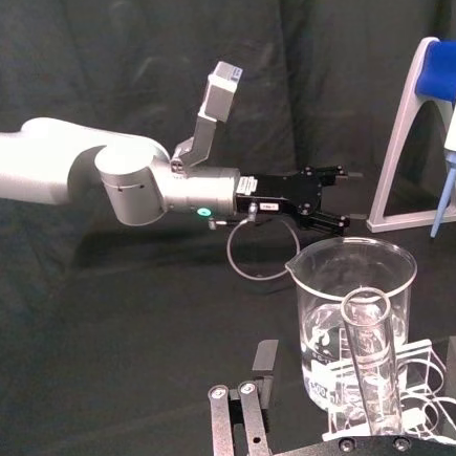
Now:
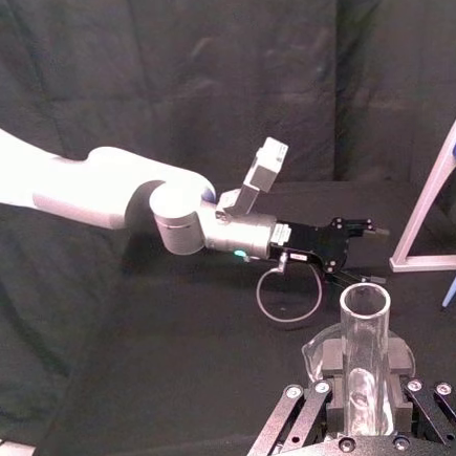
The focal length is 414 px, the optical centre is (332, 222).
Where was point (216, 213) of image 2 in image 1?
[171, 165]
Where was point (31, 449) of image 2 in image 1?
out of view
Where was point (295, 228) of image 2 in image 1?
[261, 179]
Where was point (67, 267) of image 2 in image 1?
[13, 301]
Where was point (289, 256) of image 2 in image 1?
[259, 206]
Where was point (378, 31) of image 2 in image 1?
[323, 12]
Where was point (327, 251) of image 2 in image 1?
[299, 196]
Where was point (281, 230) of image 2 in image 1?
[246, 182]
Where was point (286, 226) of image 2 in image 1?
[252, 178]
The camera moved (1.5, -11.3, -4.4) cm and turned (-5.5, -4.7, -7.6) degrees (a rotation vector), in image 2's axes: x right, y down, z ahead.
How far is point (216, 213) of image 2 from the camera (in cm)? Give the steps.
Match in image 1: (171, 165)
Lens distortion: small
Without the rotation = (171, 165) rotated by (5.5, 4.7, 7.6) degrees = (217, 107)
Disparity in y = 107 − 213 = -106 px
Pixels from centre = 107 − 222 = -115 px
Depth = (focal length × move down − pixels from centre × move ahead) / disparity = (414 × (-11.3) − (-115) × (-4.4)) / (-106) = (-4678.2 − 506) / (-106) = -5184.2 / (-106) = 48.9 cm
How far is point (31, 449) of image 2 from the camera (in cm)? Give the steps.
Match in image 1: out of view, so can't triangulate
Depth by eye ≈ 115.4 cm
